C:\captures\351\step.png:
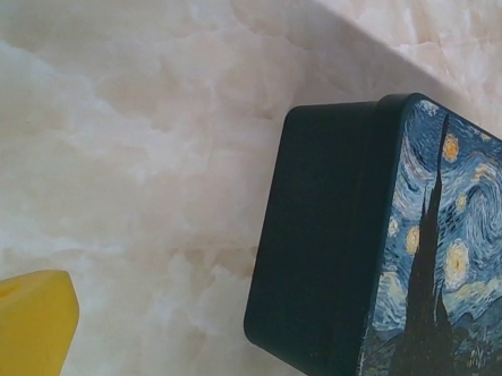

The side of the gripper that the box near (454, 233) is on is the right.
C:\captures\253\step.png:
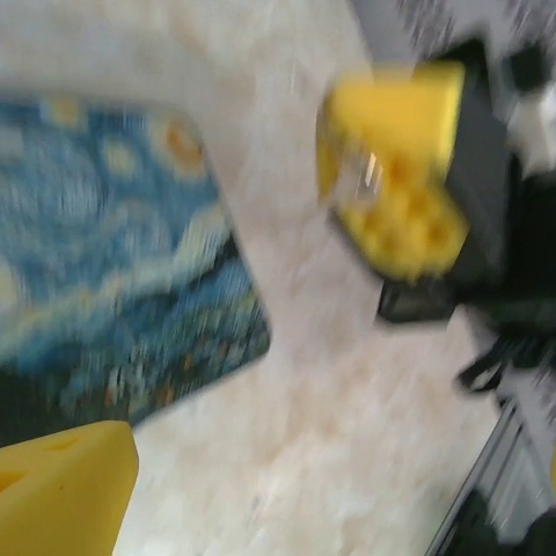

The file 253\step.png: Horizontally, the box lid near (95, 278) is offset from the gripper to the left.
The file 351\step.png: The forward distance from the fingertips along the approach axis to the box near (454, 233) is 0.096 m.
